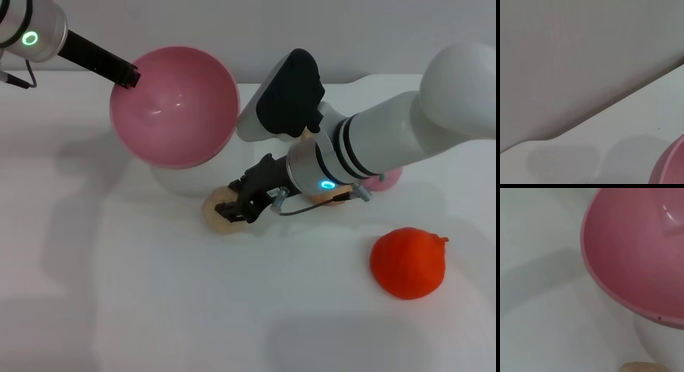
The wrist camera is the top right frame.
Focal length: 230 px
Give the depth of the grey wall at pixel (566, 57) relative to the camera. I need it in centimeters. 30.3 centimeters from the camera.
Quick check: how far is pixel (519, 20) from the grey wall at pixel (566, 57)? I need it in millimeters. Best guess: 87 millimeters.
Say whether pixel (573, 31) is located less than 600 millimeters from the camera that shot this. yes
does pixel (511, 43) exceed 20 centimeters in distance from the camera yes
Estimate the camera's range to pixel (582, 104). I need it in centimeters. The camera is 41.1 centimeters from pixel (582, 104).
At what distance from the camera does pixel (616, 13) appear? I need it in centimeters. Roughly 29.9 centimeters from the viewpoint.
